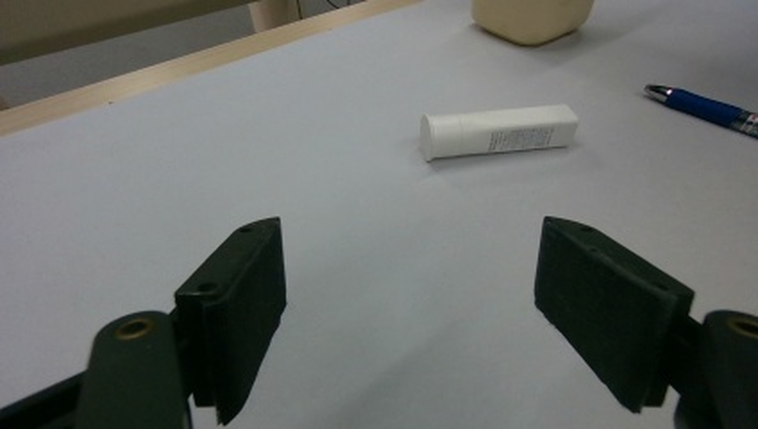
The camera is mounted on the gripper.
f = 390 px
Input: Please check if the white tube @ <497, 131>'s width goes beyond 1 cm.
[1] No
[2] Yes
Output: [2]
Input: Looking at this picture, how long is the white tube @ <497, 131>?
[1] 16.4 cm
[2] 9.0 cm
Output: [2]
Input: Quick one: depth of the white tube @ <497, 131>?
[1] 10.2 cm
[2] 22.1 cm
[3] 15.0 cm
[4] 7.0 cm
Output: [2]
